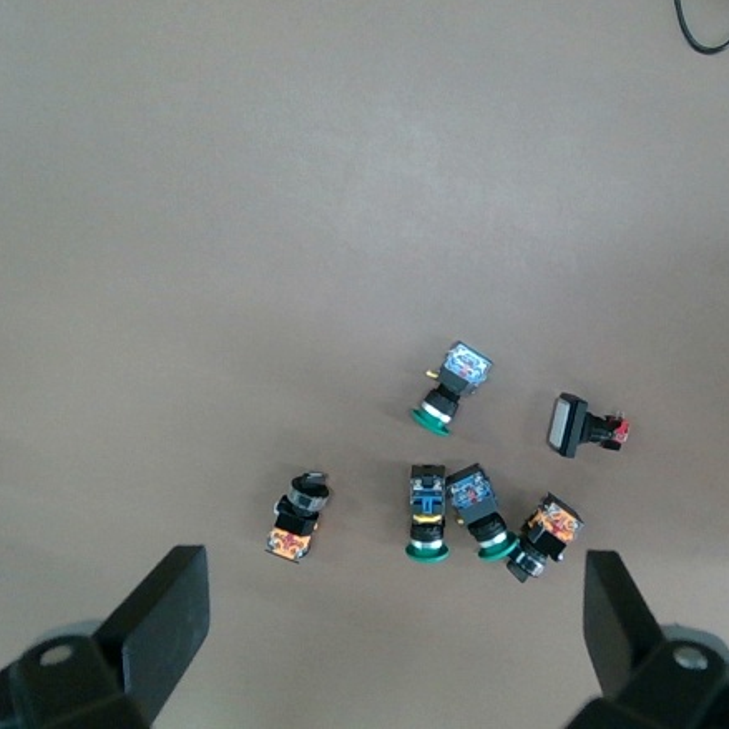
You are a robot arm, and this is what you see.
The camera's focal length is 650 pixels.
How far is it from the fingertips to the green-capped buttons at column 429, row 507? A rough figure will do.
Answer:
39 centimetres
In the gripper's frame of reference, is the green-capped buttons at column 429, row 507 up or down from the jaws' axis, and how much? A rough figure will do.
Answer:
down: 13 centimetres
